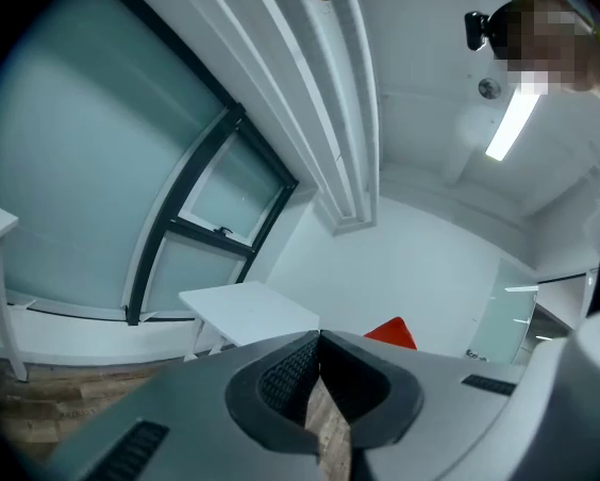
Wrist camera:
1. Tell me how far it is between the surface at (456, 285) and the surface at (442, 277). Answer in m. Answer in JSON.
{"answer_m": 0.23}
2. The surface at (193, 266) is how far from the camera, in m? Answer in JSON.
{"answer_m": 1.18}
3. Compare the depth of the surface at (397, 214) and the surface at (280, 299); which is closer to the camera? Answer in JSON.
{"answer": "surface at (280, 299)"}
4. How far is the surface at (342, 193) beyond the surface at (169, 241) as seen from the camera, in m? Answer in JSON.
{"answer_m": 0.88}
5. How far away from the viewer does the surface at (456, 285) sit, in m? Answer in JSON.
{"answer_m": 1.42}
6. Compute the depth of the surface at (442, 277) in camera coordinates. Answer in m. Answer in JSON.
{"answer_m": 1.54}
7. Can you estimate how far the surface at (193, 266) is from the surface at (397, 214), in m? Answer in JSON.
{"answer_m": 2.50}
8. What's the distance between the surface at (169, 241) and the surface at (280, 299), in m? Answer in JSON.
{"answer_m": 0.90}
